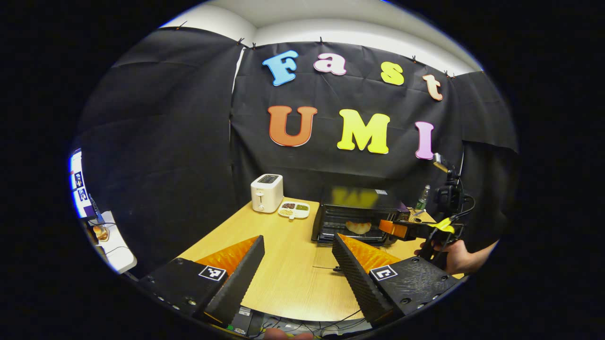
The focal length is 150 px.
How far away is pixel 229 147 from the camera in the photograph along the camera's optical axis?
2.739ft

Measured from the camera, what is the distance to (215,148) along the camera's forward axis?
2.418ft

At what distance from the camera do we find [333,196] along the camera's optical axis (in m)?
0.49

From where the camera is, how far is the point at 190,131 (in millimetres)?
558

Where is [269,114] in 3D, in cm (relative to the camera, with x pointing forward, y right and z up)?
(83.3, -19.2, 39.9)

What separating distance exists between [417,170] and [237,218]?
3.445 feet

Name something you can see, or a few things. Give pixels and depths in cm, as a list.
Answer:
- croissant (358, 227): 45.6 cm
- white toaster (266, 192): 61.9 cm

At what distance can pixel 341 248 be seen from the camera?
114mm

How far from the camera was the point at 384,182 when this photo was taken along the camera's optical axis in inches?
31.93

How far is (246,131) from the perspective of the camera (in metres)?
0.85

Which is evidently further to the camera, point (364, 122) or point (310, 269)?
point (364, 122)

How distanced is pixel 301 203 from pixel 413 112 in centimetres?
95.6

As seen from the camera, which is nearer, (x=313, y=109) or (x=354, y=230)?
(x=354, y=230)

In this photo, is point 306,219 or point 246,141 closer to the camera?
point 306,219

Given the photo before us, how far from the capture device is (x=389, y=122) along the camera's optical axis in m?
0.77

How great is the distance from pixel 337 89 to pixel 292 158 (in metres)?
0.56

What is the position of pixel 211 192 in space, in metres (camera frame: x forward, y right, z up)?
(0.754, -0.515, -0.127)

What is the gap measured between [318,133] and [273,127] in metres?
0.27
